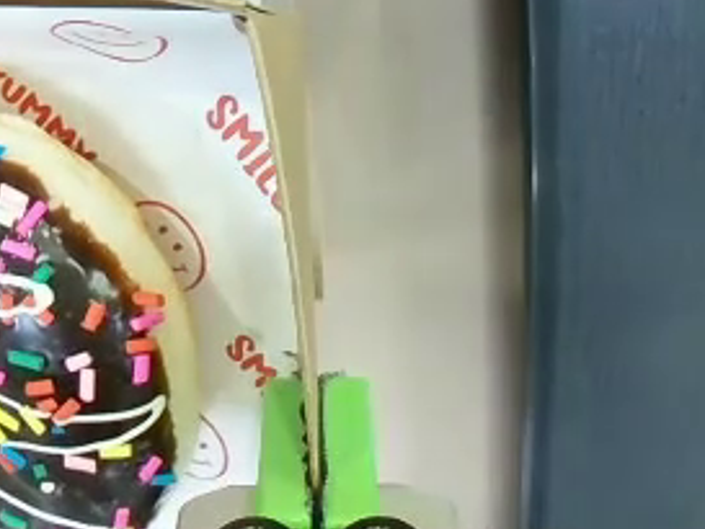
- Which is the more faraway one, the spot at pixel (502, 390) or the paper-lined cardboard box at (277, 187)?
- The spot at pixel (502, 390).
- what depth is the spot at pixel (205, 130) at
(Unit: cm)
- 13 cm.
- How far off is the dark sprinkled donut at (27, 383) from whoever took this picture, in cm?
- 15 cm.
- I want to know how far the dark sprinkled donut at (27, 383) is from the spot at pixel (401, 267). (Unit: cm)
- 19 cm.
- Estimate the distance from the camera to the spot at pixel (16, 318). (Unit: cm)
- 14 cm.
- Is the spot at pixel (99, 187) less than 30 cm out from the lens? Yes or no?
- Yes.
- depth from camera for the spot at pixel (401, 267)
(Unit: cm)
- 33 cm.
- 27 cm — is the spot at pixel (579, 452) closer than that to the camera? Yes or no?
- No.
